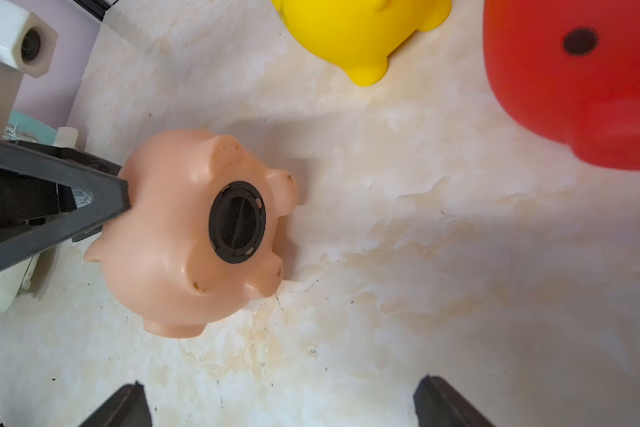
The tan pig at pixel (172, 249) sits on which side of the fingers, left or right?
My answer: left.
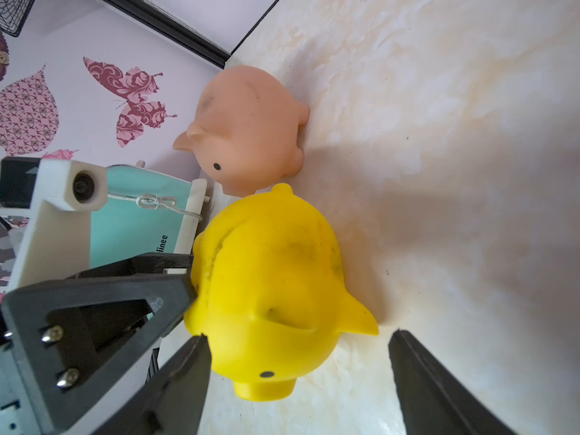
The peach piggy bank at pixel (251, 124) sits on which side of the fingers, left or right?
My answer: left.
